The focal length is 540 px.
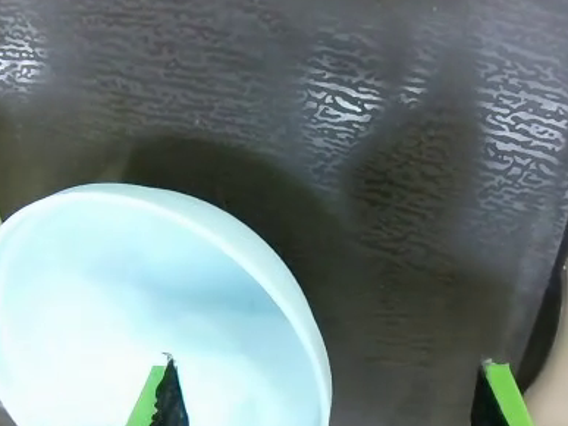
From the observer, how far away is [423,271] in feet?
0.54

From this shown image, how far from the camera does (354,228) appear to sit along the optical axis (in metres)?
0.17

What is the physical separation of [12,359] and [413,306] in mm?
132

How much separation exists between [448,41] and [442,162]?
0.115 feet

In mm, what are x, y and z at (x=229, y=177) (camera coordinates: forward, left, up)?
(173, 18, 12)

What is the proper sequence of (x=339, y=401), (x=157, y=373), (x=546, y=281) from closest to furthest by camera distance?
(x=157, y=373)
(x=546, y=281)
(x=339, y=401)

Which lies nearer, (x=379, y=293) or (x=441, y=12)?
(x=441, y=12)

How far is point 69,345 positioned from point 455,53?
0.483ft

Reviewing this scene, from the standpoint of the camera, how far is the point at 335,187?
164 millimetres

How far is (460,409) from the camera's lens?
17.8 centimetres

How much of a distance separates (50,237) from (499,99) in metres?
0.13

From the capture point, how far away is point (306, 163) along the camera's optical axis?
0.538 ft

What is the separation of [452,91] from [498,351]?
88 millimetres

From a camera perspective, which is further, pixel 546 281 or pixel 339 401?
pixel 339 401

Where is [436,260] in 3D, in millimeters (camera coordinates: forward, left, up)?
(163, -48, -15)

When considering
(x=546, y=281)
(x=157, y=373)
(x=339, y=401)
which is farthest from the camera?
(x=339, y=401)

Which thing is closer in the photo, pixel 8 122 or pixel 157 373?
pixel 157 373

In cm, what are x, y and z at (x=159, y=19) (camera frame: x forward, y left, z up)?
(16.3, 4.1, 6.2)

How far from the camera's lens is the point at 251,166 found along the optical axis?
170mm

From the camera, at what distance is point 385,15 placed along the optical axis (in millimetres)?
143

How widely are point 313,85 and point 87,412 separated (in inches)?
5.07

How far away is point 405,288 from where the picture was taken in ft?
0.55

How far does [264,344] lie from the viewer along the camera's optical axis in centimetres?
16.3
